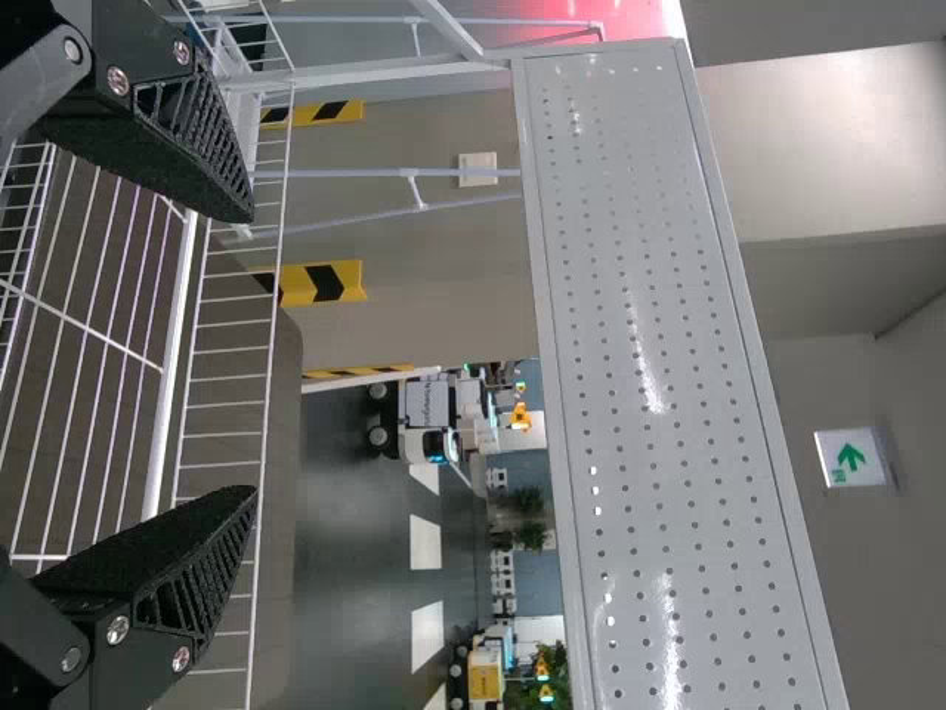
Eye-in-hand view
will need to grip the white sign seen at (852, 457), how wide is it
I'd estimate 23cm.

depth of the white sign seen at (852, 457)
It's roughly 230cm from the lens.

